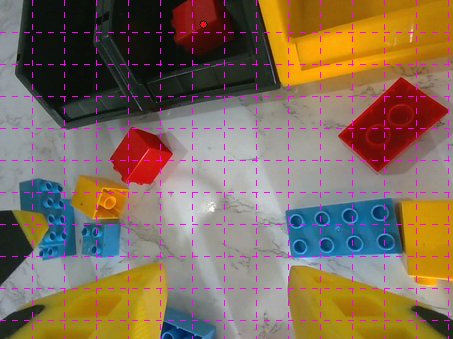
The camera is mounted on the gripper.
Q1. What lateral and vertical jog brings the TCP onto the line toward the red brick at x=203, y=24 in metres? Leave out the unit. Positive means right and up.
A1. -0.021, 0.087

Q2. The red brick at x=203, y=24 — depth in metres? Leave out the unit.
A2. 0.218

